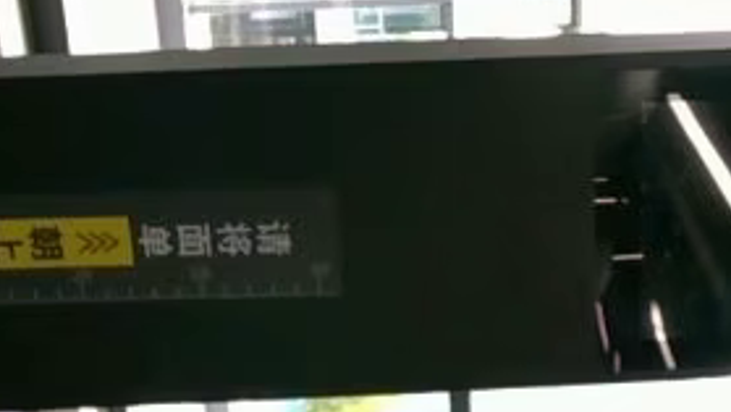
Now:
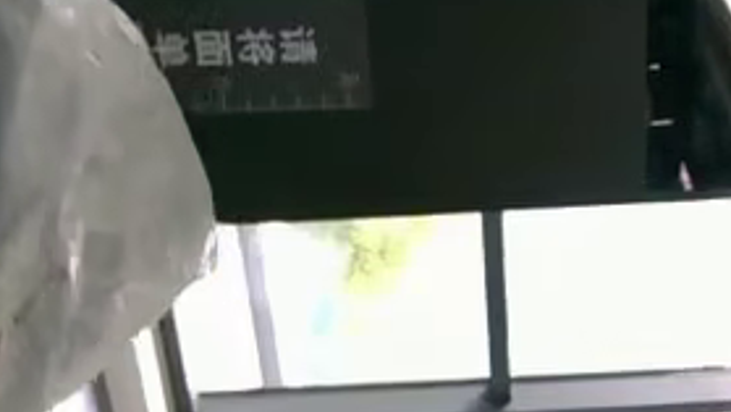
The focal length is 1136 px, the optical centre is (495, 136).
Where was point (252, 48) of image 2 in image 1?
[231, 240]
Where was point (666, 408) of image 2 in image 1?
out of view
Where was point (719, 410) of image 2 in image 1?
out of view
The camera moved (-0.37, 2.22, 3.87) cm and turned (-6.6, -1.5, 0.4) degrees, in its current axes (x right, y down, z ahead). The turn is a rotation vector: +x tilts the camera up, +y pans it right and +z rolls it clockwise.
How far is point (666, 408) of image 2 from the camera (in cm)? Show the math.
In image 1: out of view, so can't triangulate
Depth ≈ 309.0 cm
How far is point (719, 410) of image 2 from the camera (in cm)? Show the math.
In image 1: out of view, so can't triangulate
Depth ≈ 310.2 cm
